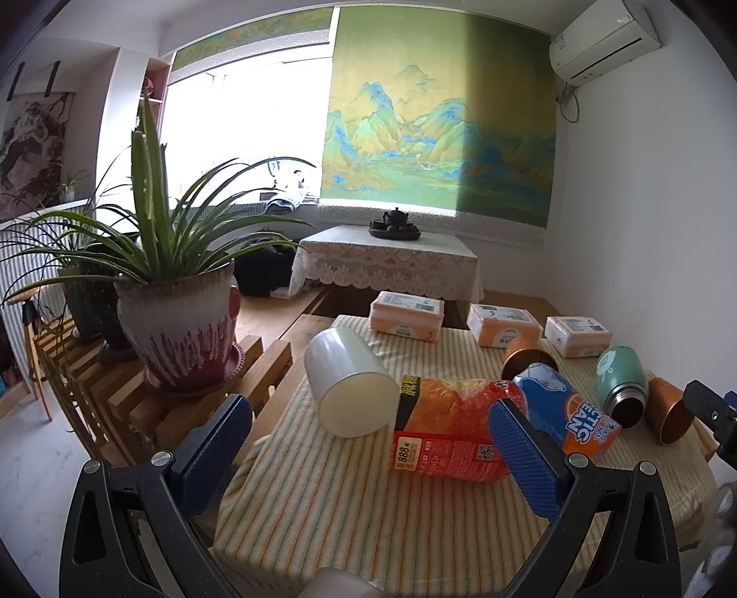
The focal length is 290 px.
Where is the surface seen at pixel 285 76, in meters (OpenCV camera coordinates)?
(-0.780, -2.104, 2.028)

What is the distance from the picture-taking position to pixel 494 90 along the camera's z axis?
4.314 ft

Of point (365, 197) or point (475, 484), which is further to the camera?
point (365, 197)

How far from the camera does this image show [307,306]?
51.84 inches

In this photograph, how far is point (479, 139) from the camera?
4.792 feet

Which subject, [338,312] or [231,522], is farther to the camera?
[338,312]

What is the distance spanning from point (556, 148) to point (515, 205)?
0.524 m

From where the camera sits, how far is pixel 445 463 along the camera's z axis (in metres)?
0.172

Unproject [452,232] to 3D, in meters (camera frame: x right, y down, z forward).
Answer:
(0.518, -0.411, 1.695)

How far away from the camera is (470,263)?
1.048m

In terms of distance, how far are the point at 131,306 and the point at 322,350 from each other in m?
0.205

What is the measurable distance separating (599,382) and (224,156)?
123.71 inches

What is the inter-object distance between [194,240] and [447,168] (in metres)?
1.620

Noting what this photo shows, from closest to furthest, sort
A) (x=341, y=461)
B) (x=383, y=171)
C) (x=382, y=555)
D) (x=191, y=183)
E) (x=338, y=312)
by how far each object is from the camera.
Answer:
(x=382, y=555)
(x=341, y=461)
(x=338, y=312)
(x=383, y=171)
(x=191, y=183)

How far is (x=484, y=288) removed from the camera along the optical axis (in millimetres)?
1786

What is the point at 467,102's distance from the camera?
1.383 metres

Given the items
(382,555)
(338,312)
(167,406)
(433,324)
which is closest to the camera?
(382,555)

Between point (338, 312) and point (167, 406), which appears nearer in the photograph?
point (167, 406)

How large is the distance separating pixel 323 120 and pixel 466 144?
34.96 inches

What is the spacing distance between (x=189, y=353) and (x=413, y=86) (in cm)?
183.1

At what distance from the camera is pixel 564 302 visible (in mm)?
1442

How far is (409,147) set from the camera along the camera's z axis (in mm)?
1551

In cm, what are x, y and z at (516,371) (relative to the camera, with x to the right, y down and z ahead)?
(16.5, 8.0, 28.5)
